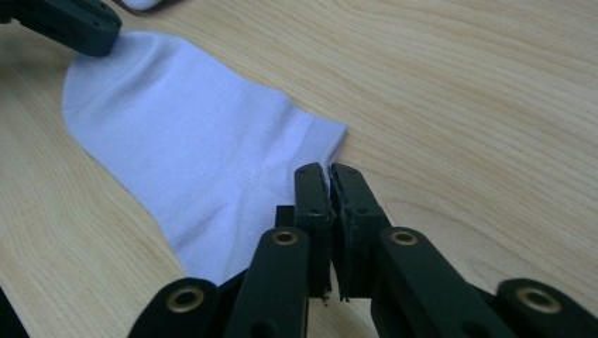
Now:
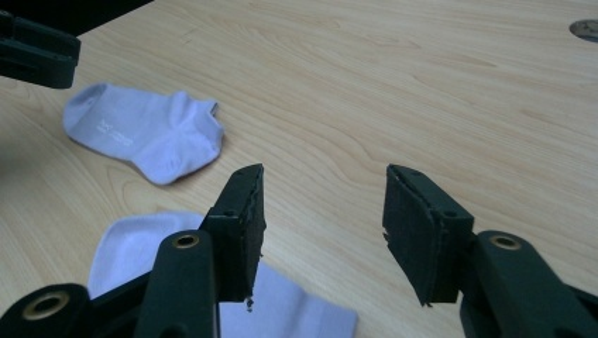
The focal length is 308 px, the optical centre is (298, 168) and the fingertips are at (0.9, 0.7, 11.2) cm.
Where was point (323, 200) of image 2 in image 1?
[320, 27]
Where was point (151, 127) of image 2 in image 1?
out of view
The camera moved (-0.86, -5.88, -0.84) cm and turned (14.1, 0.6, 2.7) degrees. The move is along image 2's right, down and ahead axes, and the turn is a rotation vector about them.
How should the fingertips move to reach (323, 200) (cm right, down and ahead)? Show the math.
Match in image 1: (320, 27)
Lens distortion: small
With the camera's turn undone = (320, 27) rotated by (-14.1, -0.6, -2.7) degrees = (311, 110)
Shift in y = 110 - 200 = -90 px
Pixels from centre = 110 - 168 = -58 px
Depth = (focal length * move down - pixels from centre * move ahead) / shift = (308 * (-5.88) - (-58) * (-0.84)) / (-90) = (-1811.04 - 48.72) / (-90) = -1859.76 / (-90) = 20.7 cm
Right of the camera = (x - centre x) * depth / focal length = (323 - 298) * 20.7 / 308 = 1.7 cm
Down from the camera = (y - centre y) * depth / focal length = (200 - 168) * 20.7 / 308 = 2.2 cm
From the fingertips = (right, down, depth) - fingertips = (1.7, 2.2, 20.7) - (0.9, 0.7, 11.2) = (0.8, 1.5, 9.5) cm
Between the fingers? no
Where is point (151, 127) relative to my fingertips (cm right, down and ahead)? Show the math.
Match in image 1: out of view, so can't triangulate
Depth ≈ 26.5 cm
Right of the camera = (x - centre x) * depth / focal length = (151 - 298) * 26.5 / 308 = -12.6 cm
Down from the camera = (y - centre y) * depth / focal length = (127 - 168) * 26.5 / 308 = -3.5 cm
From the fingertips = (right, down, depth) - fingertips = (-12.6, -3.5, 26.5) - (0.9, 0.7, 11.2) = (-13.5, -4.2, 15.3) cm
Between the fingers? no
